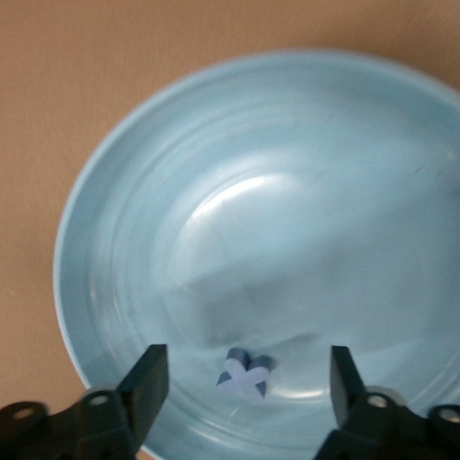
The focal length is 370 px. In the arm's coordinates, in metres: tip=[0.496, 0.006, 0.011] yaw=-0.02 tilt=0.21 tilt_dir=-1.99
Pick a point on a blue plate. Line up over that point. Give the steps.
Blue plate: pixel (393, 192)
Where the gripper would land: (250, 361)
Gap right in the image: about 0.060 m
Gap up in the image: about 0.078 m
Image right, in the arm's axes = (cos(yaw), sin(yaw)) = (cos(-0.02), sin(-0.02)) = (1.000, -0.020)
Image up, in the arm's axes = (-sin(yaw), cos(yaw)) = (0.020, 1.000)
Move = gap right * image right + gap up * image up = 0.060 * (1.000, -0.020) + 0.078 * (0.020, 1.000) = (0.062, 0.077) m
New position = tip + move = (0.496, 0.006) + (0.062, 0.077) = (0.558, 0.083) m
Distance to move = sqrt(0.062^2 + 0.077^2) = 0.099 m
Already lined up (within 0.02 m)? 0.099 >= 0.02, so no
